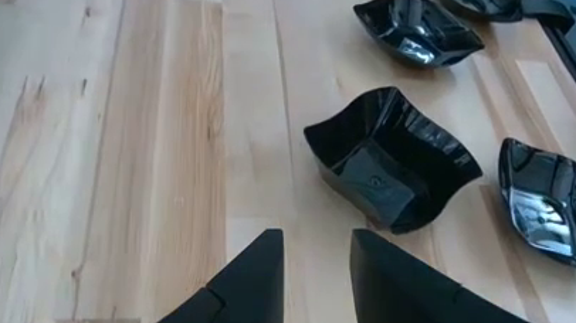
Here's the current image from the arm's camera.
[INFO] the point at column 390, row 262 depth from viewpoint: 86 mm
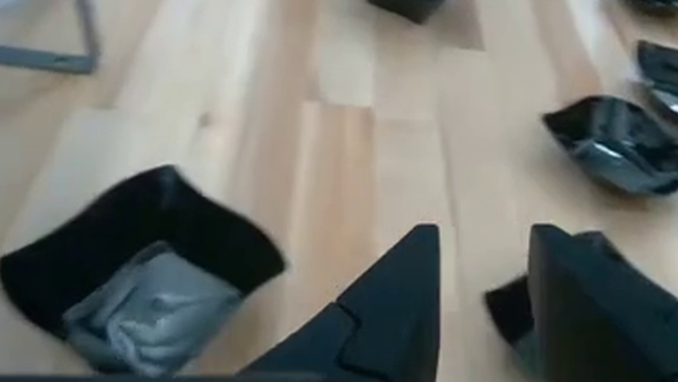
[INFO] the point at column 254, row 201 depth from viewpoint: 337 mm
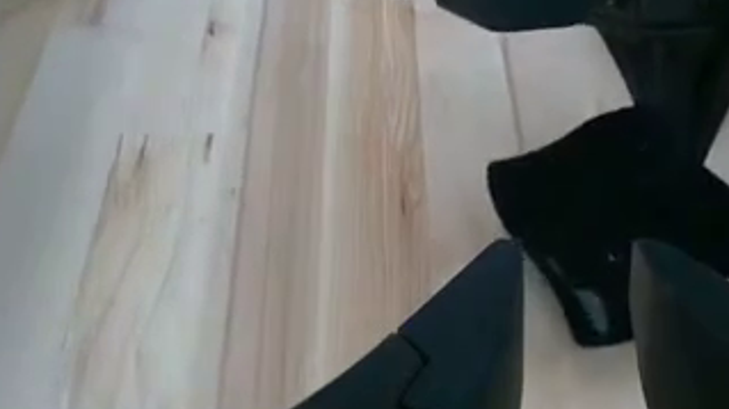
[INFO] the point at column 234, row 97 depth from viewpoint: 354 mm
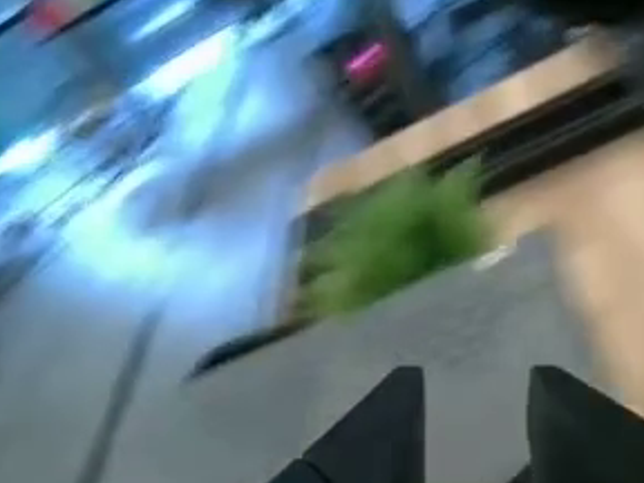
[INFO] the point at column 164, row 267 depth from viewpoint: 2958 mm
